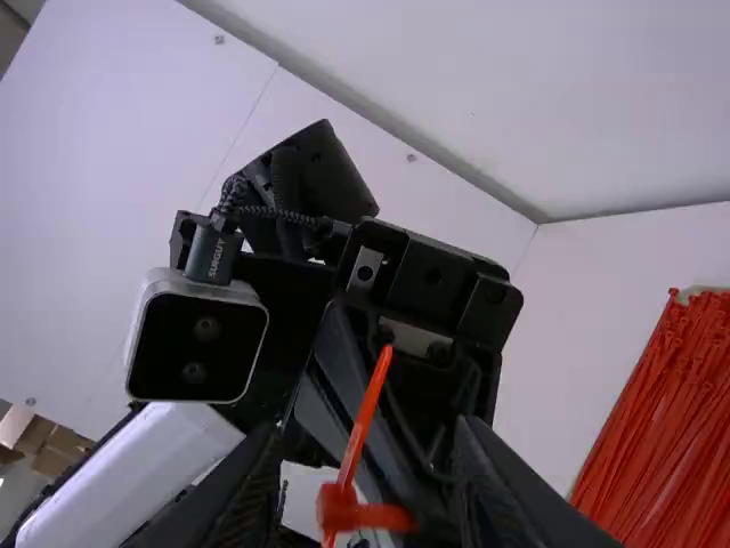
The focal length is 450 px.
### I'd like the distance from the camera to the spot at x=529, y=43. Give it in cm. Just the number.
50.8

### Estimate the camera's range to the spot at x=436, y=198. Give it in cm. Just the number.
89.6

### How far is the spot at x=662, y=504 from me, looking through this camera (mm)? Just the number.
412

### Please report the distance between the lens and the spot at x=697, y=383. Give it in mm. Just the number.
436

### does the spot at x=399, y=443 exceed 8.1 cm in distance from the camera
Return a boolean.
true

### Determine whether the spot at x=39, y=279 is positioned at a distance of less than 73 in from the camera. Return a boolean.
true

